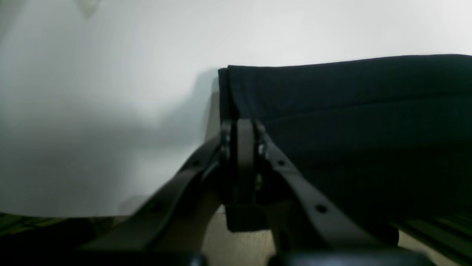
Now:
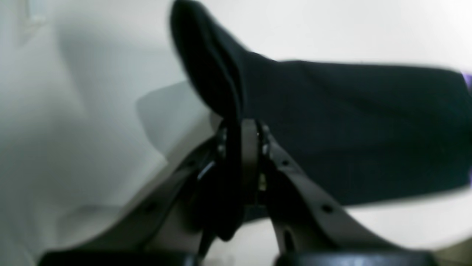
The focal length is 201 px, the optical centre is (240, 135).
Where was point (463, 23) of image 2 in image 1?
out of view
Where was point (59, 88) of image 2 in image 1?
[134, 49]
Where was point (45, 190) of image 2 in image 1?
[133, 134]
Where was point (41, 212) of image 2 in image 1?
[131, 152]
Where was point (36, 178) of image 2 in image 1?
[125, 125]
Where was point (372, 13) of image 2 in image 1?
out of view
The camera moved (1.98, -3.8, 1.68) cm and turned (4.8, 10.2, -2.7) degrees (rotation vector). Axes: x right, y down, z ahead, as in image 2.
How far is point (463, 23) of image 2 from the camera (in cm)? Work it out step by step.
Match in image 1: out of view, so can't triangulate
Depth ≈ 26.3 cm
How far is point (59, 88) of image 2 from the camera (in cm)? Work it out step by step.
Match in image 1: (134, 49)
Lens distortion: small
Without the rotation = (134, 49) rotated by (-4.8, -10.2, 2.7) degrees = (92, 53)
Parallax in y = 53 - 88 = -35 px
Pixels from centre = 53 - 135 = -82 px
Depth = (focal length · move down - pixels from centre · move ahead) / parallax = (201 · (-3.8) - (-82) · 1.68) / (-35) = (-763.8 - (-137.76)) / (-35) = -626.04 / (-35) = 17.9 cm
